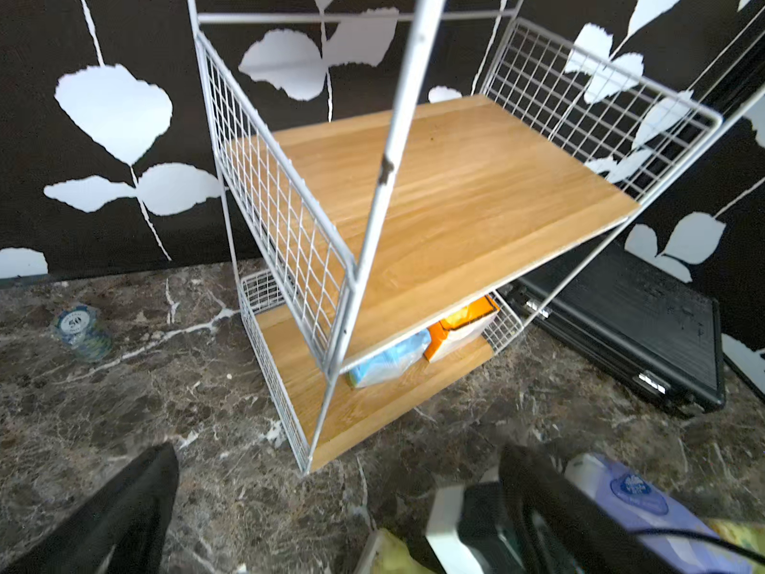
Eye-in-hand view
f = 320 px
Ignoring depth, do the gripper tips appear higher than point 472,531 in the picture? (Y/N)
Y
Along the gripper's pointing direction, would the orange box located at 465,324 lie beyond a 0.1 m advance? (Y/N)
Y
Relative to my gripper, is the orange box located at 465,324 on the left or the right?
right
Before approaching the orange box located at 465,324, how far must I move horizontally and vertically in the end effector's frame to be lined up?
0.142 m right and 0.127 m down
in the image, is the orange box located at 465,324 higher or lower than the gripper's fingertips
higher
